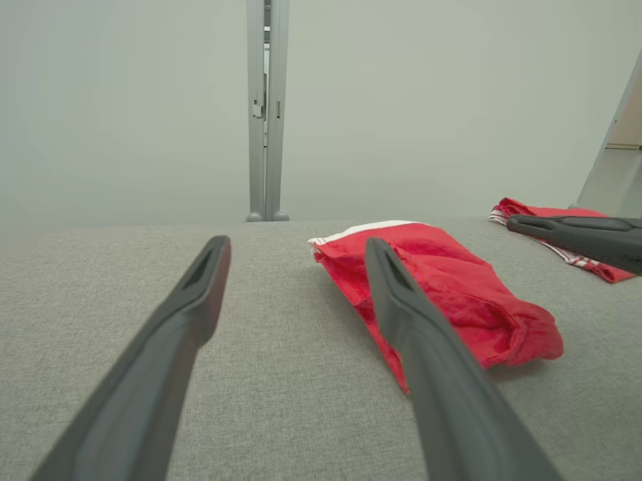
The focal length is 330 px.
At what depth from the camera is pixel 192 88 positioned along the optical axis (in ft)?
2.07

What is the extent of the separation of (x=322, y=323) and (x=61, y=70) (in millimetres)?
686

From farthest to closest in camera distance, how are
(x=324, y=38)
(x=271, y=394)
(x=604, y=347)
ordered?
(x=324, y=38) → (x=604, y=347) → (x=271, y=394)

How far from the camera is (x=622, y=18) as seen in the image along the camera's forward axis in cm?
80.4

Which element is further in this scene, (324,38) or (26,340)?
(324,38)

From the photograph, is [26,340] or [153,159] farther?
[153,159]

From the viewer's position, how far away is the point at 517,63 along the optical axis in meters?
0.79

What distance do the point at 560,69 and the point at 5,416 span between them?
3.805 feet

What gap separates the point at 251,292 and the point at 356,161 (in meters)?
0.57

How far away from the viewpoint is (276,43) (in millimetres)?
632

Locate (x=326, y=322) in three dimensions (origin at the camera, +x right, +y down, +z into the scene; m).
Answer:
(0.005, 0.072, 0.293)

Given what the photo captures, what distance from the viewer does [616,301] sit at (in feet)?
1.24

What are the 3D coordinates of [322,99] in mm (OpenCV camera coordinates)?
(3, -313, 709)

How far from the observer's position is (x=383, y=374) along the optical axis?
0.26 meters

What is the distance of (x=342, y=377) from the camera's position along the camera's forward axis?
0.25 m

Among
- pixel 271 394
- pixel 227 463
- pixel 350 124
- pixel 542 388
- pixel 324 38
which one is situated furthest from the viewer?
pixel 350 124

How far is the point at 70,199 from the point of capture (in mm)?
665

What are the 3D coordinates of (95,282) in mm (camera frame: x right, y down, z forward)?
(-229, 44, 310)

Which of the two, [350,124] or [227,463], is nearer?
[227,463]

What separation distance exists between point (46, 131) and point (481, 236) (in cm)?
82.4

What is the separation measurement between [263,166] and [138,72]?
1.030 ft

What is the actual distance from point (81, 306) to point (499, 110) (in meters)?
0.95

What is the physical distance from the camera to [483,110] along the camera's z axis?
2.704 feet
